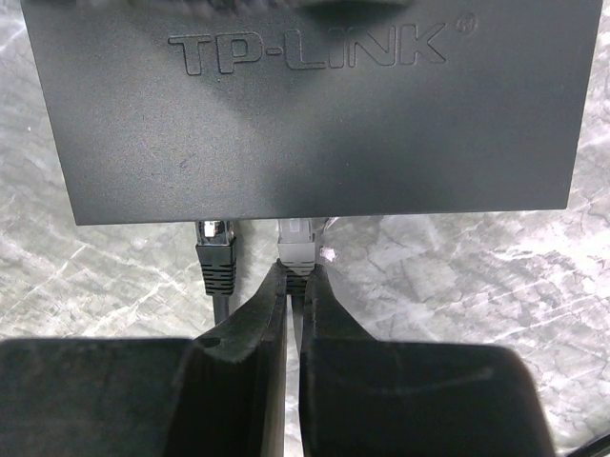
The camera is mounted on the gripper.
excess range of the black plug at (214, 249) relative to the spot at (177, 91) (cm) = 3
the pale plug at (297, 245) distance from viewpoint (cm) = 14
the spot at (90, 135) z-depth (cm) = 11
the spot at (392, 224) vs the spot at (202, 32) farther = spot at (392, 224)
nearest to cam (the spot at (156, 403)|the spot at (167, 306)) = spot at (156, 403)
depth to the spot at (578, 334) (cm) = 16
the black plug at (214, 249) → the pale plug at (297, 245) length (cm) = 3
